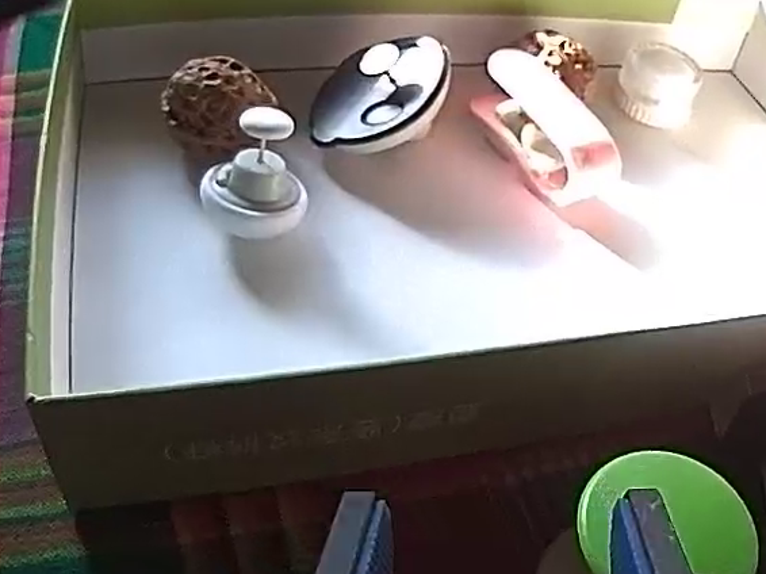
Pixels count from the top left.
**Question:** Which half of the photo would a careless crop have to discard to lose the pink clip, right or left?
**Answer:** right

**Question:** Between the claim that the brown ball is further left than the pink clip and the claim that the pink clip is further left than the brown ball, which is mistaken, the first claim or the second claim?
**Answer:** the second claim

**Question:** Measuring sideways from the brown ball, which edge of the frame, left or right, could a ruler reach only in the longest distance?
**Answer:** right

